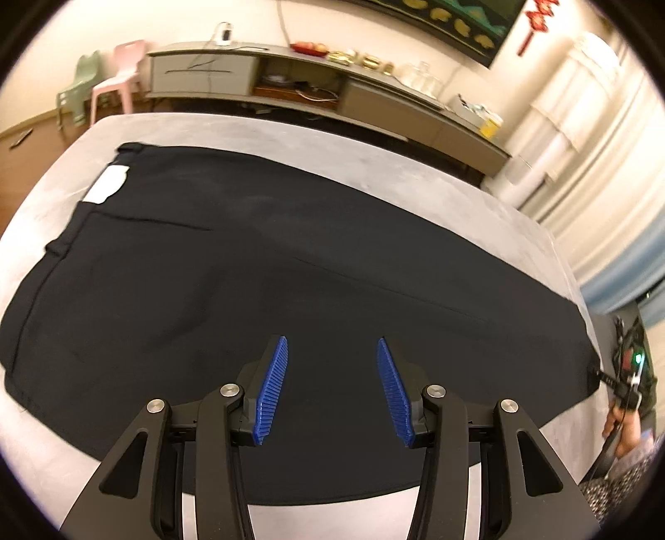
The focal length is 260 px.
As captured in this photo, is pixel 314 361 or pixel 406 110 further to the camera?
pixel 406 110

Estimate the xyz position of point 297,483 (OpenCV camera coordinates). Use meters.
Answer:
(-0.024, 0.158, 0.150)

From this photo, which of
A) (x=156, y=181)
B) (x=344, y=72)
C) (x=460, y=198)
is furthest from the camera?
(x=344, y=72)

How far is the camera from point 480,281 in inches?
13.35

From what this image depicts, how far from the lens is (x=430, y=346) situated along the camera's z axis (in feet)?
0.836

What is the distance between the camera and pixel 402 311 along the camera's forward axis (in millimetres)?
264

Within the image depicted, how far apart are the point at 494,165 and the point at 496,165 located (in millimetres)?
14

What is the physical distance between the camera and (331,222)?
29.6cm

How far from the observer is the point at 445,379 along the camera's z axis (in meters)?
0.239

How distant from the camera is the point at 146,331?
174mm

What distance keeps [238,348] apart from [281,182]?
20.9cm

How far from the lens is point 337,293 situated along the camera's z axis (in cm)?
25.0

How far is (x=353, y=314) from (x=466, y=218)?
1.104 ft

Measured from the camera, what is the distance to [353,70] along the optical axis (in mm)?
1050

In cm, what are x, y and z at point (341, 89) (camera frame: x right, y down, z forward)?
(7.2, -104.9, 117.0)

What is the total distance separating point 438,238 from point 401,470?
30.8 centimetres

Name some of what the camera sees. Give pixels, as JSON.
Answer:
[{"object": "white tag", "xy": [108, 185]}]

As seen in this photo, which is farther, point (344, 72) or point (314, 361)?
point (344, 72)
